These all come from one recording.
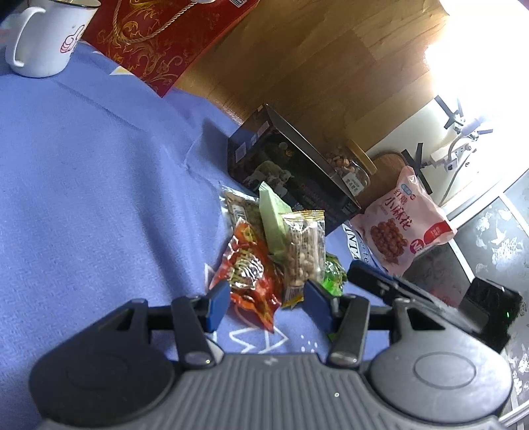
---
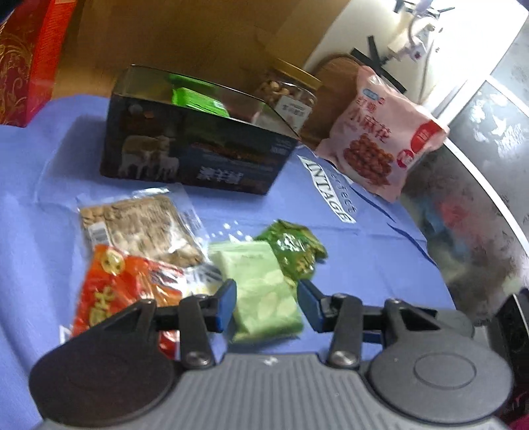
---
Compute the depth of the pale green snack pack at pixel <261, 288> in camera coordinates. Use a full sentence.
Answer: Relative to the camera, the pale green snack pack at pixel <261, 288> sits at a depth of 173 mm.
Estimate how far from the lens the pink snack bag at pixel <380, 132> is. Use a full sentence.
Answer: From the lens, the pink snack bag at pixel <380, 132> is about 425 mm away.
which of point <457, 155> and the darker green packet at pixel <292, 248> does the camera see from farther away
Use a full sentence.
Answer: Of point <457, 155> and the darker green packet at pixel <292, 248>, the one farther from the camera is point <457, 155>.
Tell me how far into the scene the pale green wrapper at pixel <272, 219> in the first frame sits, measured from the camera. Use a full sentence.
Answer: Looking through the camera, the pale green wrapper at pixel <272, 219> in the first frame is about 233 mm away.
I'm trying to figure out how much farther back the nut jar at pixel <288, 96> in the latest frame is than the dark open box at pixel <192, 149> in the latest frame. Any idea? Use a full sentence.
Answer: With the dark open box at pixel <192, 149> in the latest frame set to zero depth, the nut jar at pixel <288, 96> in the latest frame sits at 121 mm.
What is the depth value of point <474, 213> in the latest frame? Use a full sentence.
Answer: Looking through the camera, point <474, 213> in the latest frame is about 496 mm away.
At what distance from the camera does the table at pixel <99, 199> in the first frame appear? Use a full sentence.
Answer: The distance between the camera and the table at pixel <99, 199> in the first frame comes out to 138 mm.
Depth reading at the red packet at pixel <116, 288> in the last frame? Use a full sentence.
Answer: The distance between the camera and the red packet at pixel <116, 288> in the last frame comes out to 128 mm.
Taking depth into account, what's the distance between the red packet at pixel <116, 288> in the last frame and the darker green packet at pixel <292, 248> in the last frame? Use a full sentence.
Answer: A straight line from the red packet at pixel <116, 288> in the last frame to the darker green packet at pixel <292, 248> in the last frame would be 168 mm long.
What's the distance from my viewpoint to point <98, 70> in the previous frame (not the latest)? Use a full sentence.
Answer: Point <98, 70> in the previous frame (not the latest) sits 195 mm from the camera.
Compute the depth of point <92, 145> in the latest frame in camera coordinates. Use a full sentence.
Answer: In camera coordinates, point <92, 145> in the latest frame has a depth of 200 mm.
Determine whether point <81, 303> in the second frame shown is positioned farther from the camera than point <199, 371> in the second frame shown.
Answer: Yes
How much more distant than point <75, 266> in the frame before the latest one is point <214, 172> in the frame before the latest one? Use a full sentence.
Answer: The extra depth of point <214, 172> in the frame before the latest one over point <75, 266> in the frame before the latest one is 160 mm.
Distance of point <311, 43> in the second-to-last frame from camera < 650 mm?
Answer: Yes
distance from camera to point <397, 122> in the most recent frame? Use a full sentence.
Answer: The distance between the camera and point <397, 122> in the most recent frame comes out to 409 mm.
